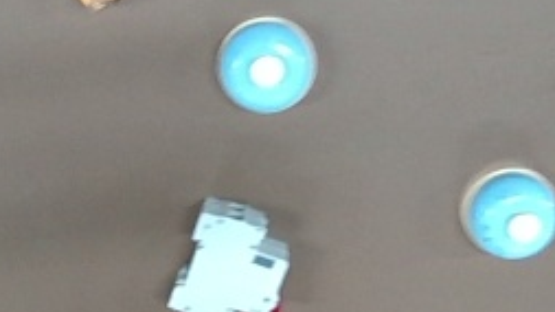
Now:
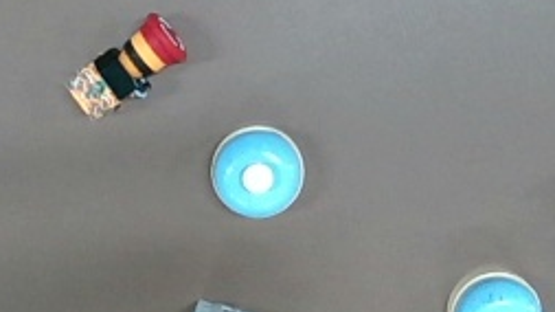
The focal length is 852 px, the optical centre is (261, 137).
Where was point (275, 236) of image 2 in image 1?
[284, 130]
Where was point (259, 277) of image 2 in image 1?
[269, 174]
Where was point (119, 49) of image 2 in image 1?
out of view
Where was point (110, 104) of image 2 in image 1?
out of view
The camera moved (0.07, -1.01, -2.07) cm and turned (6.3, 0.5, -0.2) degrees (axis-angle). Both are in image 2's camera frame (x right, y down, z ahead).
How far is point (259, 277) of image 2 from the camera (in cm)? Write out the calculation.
Same point in image 1: (269, 174)
Lens distortion: small
With the camera's turn undone = (269, 174) rotated by (-6.3, -0.5, 0.2) degrees = (261, 269)
Shift in y = 269 - 277 = -8 px, too small to triangulate
Depth ≈ 60.4 cm
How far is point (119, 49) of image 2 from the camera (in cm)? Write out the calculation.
Same point in image 1: out of view, so can't triangulate
Depth ≈ 56.5 cm
